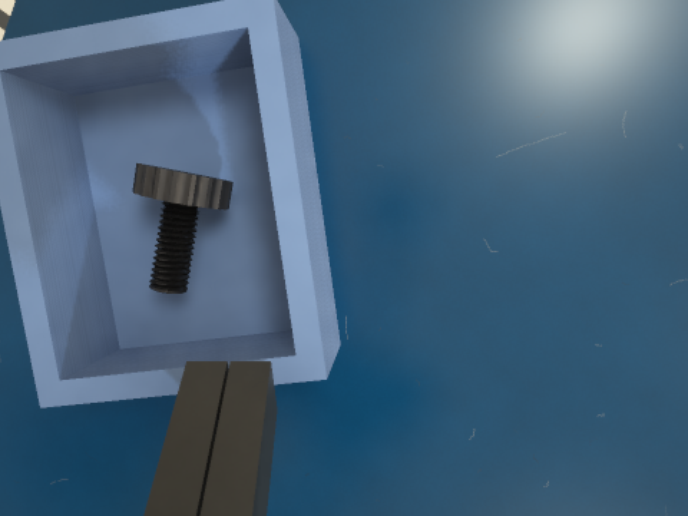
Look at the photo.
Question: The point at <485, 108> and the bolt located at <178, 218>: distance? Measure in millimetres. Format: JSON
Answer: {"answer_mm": 104}

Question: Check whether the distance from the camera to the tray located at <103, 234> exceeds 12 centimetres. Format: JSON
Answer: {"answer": true}

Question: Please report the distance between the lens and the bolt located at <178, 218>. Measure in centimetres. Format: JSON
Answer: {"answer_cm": 15}

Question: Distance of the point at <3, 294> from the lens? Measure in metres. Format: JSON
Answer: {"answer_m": 0.18}

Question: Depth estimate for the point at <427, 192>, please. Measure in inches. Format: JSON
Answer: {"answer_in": 6}

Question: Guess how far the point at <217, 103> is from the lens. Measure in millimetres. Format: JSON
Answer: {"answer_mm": 166}

